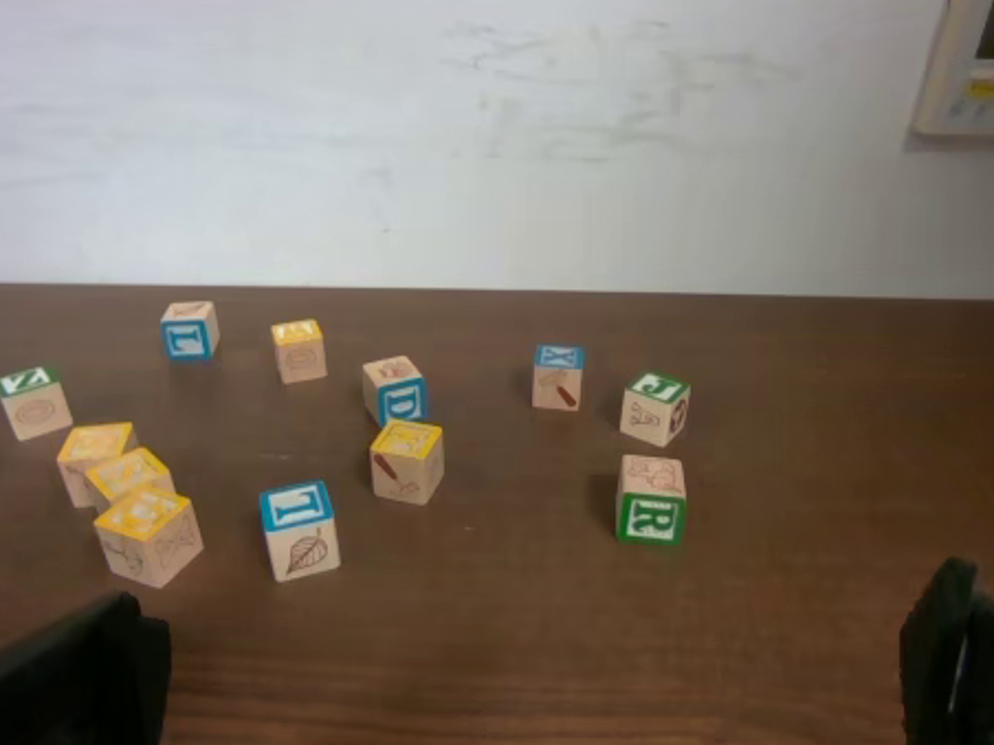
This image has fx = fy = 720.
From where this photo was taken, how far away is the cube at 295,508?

32.4 centimetres.

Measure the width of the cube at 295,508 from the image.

2.9 centimetres.

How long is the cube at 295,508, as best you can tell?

4.1 centimetres.

